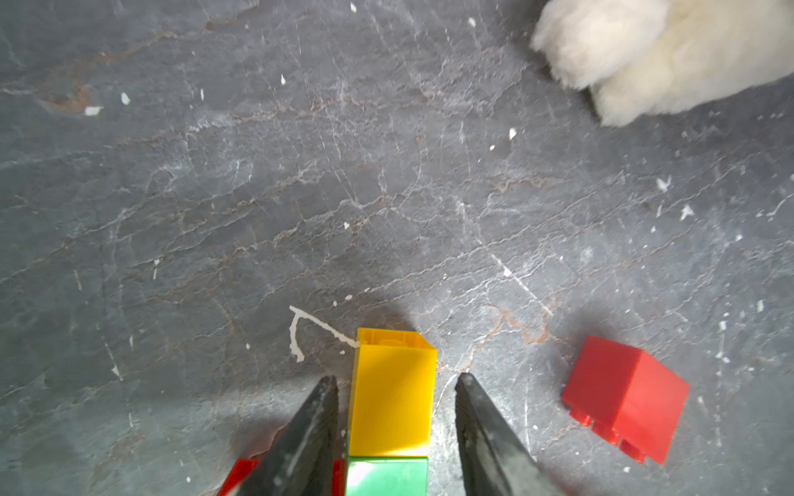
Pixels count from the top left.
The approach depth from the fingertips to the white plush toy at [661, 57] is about 0.112 m.
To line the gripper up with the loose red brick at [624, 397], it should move 0.106 m right and 0.033 m down.
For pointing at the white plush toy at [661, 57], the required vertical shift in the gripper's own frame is up.
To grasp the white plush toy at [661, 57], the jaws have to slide right.
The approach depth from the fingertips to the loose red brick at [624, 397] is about 0.021 m.
